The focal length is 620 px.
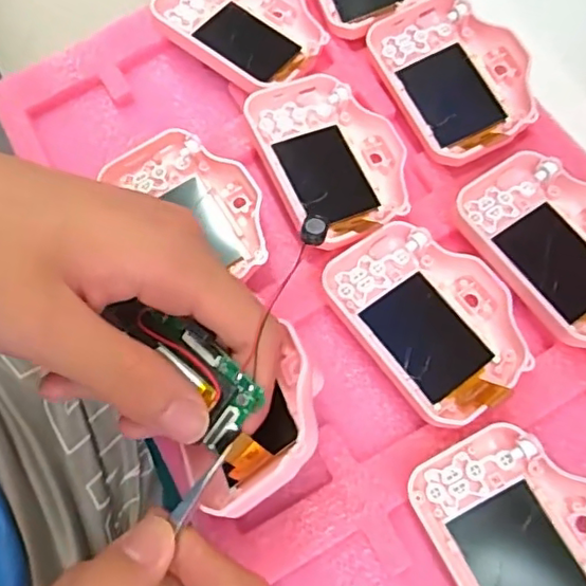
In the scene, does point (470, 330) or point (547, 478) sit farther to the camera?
point (470, 330)

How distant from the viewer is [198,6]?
0.327 m

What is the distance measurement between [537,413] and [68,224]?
190 millimetres

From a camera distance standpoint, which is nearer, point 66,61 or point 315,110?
point 315,110

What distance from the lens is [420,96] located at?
0.977ft

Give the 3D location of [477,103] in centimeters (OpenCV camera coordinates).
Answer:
(8.7, -8.9, 29.4)

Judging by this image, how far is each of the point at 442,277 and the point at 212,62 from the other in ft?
0.508

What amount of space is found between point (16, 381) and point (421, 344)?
1.060 feet

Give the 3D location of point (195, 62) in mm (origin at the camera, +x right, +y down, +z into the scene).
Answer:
(-52, -122, 331)

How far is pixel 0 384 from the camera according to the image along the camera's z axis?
0.451 meters

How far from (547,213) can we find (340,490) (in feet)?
0.490

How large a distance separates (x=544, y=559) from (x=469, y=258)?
12.0 centimetres

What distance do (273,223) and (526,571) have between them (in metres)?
0.181

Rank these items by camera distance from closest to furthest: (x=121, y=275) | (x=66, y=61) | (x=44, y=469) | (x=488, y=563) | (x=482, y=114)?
(x=121, y=275) < (x=488, y=563) < (x=482, y=114) < (x=66, y=61) < (x=44, y=469)

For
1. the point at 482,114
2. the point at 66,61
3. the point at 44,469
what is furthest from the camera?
the point at 44,469

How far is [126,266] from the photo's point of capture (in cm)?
19.6

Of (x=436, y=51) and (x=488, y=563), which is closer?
(x=488, y=563)

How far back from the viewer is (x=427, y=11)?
30.8 cm

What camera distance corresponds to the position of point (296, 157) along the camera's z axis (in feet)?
0.963

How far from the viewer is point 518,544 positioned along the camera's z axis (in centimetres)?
23.8

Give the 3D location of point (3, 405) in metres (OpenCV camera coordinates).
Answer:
(-0.205, 0.080, 0.443)

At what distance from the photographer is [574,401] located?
0.251 meters

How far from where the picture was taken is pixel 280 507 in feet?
0.822
